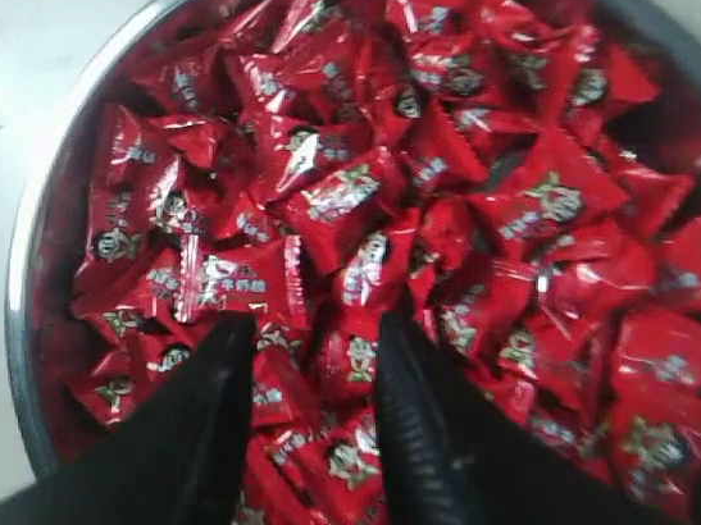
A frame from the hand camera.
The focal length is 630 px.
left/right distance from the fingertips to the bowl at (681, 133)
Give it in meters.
Just about 0.104 meters right.
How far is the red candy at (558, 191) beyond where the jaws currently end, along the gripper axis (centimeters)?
Close to 7.4 centimeters.
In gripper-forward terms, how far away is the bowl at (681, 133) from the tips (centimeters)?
Around 7.2 centimeters forward.
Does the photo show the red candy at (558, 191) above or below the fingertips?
The red candy at (558, 191) appears above the fingertips in the photo.
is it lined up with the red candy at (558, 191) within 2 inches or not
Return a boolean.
False
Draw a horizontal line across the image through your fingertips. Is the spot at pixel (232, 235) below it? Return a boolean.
False.
